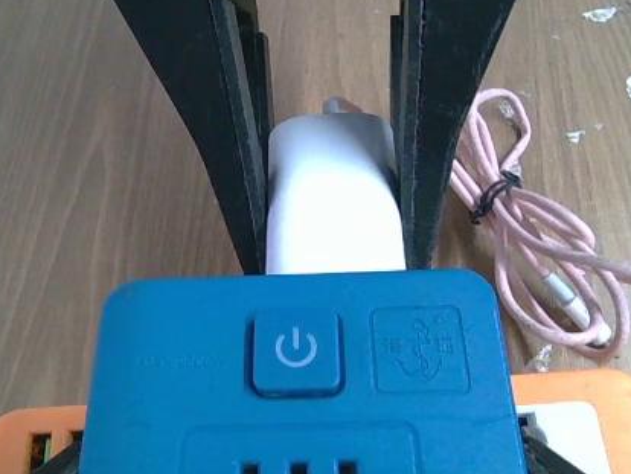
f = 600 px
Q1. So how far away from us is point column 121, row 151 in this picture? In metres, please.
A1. Close to 0.211 m.

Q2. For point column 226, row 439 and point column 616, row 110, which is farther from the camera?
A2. It would be point column 616, row 110.

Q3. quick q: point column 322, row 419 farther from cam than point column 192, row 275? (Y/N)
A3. N

